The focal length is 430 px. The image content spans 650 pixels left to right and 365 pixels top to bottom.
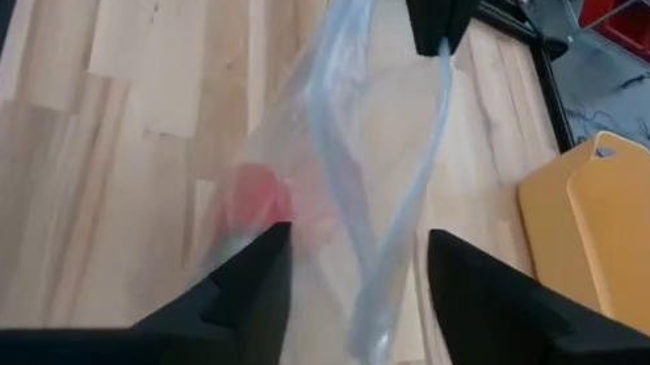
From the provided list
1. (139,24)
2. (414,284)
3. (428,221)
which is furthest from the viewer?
(428,221)

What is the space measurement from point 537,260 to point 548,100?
1.024 ft

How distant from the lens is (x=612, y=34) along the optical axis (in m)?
2.732

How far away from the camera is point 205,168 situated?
34.2cm

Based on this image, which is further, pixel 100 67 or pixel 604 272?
pixel 604 272

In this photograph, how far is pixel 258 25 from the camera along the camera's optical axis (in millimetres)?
421

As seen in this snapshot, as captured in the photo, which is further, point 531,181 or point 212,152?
point 531,181

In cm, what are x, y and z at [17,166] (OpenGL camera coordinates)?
(-19.9, 1.1, -27.2)

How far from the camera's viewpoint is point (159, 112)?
337 mm

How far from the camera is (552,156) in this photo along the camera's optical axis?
652 mm

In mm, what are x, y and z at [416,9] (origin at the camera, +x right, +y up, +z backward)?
(28, 52, -127)

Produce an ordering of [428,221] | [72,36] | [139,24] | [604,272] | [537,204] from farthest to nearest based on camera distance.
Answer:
[604,272] → [537,204] → [428,221] → [139,24] → [72,36]

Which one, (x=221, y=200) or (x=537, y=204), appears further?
(x=537, y=204)

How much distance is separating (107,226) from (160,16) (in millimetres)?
191

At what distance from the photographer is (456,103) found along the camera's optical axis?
56.2 cm

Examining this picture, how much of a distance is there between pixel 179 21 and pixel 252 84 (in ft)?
0.276

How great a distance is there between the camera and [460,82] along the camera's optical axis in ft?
1.918

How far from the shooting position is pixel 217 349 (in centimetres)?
5.1

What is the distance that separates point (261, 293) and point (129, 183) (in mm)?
270

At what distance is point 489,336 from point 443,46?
0.089 metres

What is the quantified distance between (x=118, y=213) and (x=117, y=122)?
0.070m

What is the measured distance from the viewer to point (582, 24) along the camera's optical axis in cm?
270.5

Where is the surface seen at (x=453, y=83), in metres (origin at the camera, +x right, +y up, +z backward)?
(0.175, 0.135, -0.576)
